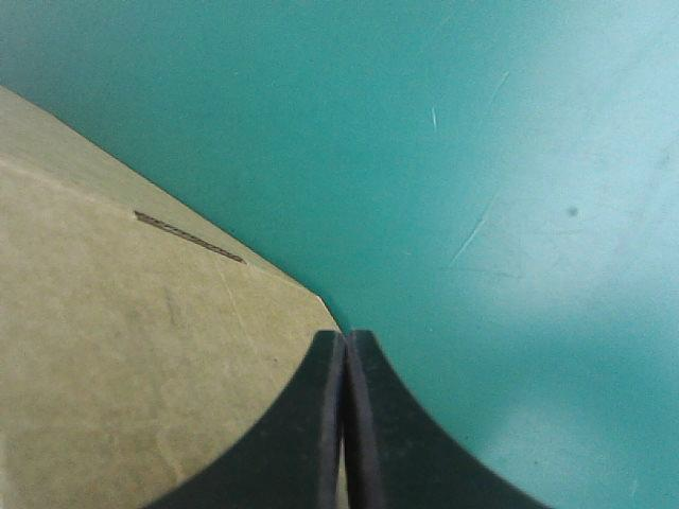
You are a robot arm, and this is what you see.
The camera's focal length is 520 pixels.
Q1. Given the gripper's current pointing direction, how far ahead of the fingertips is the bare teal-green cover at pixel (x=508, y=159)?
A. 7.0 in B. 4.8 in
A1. B

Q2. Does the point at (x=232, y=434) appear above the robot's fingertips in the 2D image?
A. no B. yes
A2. A

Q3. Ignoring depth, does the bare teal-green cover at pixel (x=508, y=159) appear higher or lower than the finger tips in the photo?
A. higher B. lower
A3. A

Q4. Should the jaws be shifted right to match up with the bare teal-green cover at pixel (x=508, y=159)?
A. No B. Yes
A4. B

